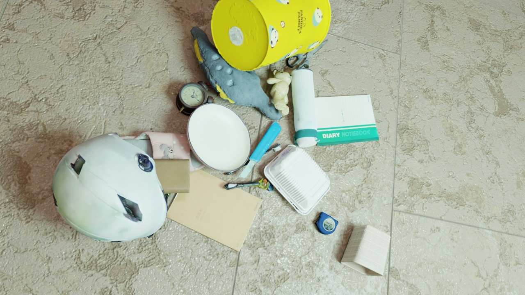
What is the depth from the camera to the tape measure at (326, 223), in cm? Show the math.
Opposite edges: (317, 219), (335, 229)
Actual size across the view ~ 5.7 cm
Apparent size = sqrt((335 - 317)**2 + (229 - 219)**2) = 21 px
Focal length ~ 380 px
Distance = focal length * actual size / apparent size = 380 * 5.7 / 21 = 103.1 cm
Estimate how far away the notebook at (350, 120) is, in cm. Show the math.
Opposite edges: (316, 119), (374, 119)
Actual size across the view ~ 17.5 cm
Apparent size = 374 - 316 = 58 px
Distance = focal length * actual size / apparent size = 380 * 17.5 / 58 = 114.7 cm
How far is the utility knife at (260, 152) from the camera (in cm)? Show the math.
Opposite edges: (278, 123), (240, 177)
Actual size across the view ~ 18.1 cm
Apparent size = sqrt((278 - 240)**2 + (177 - 123)**2) = 66 px
Distance = focal length * actual size / apparent size = 380 * 18.1 / 66 = 104.2 cm
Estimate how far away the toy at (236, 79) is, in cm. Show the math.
Opposite edges: (193, 46), (281, 117)
Actual size across the view ~ 31.0 cm
Apparent size = sqrt((281 - 193)**2 + (117 - 46)**2) = 113 px
Distance = focal length * actual size / apparent size = 380 * 31.0 / 113 = 104.2 cm
